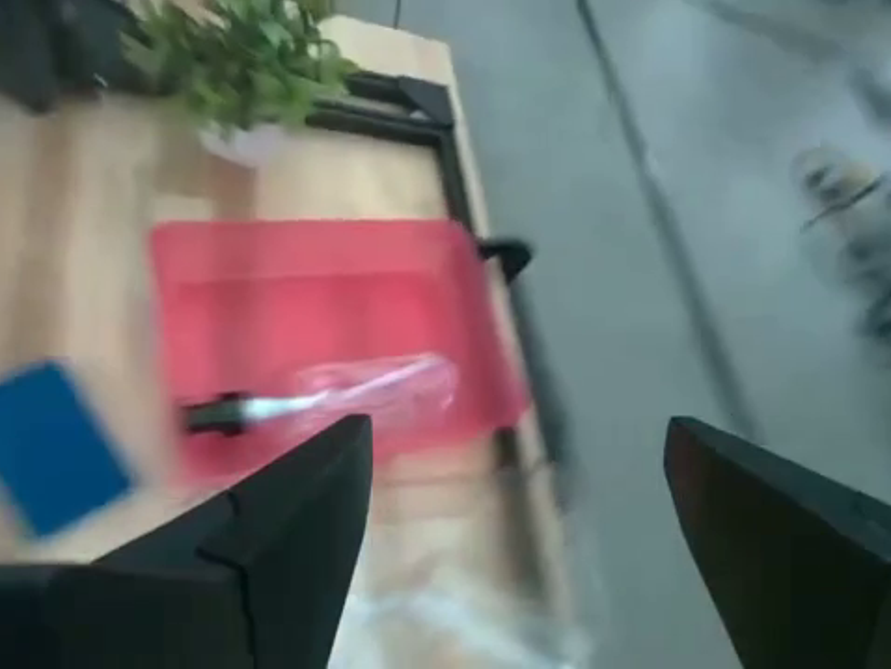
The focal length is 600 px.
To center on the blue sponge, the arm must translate left.
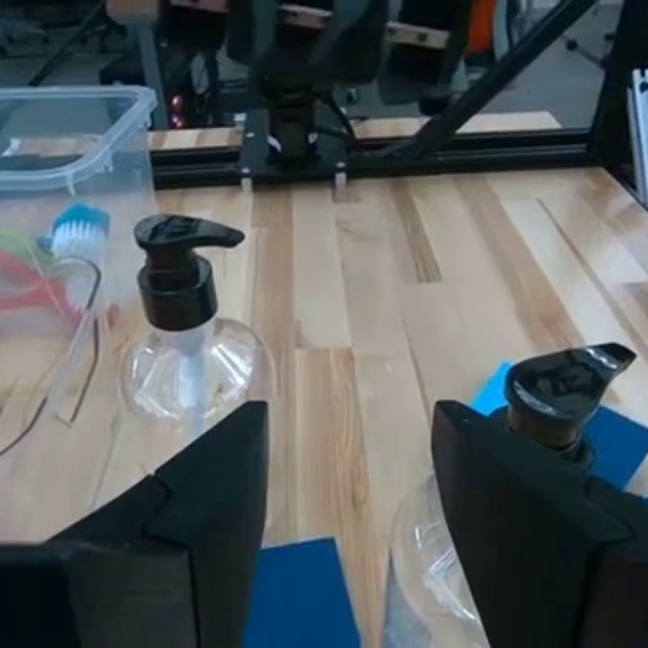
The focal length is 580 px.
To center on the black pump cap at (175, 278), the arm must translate left.
